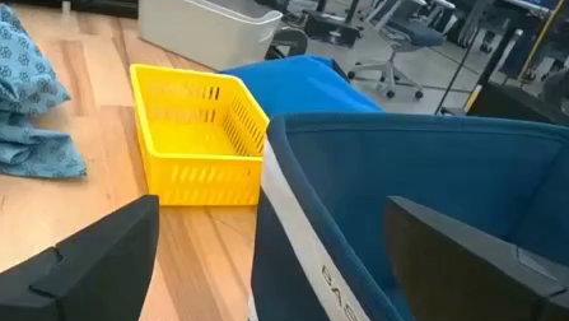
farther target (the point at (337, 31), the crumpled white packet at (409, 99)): can't see any crumpled white packet
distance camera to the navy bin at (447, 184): 11.5 inches
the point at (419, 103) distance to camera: 141.3 inches
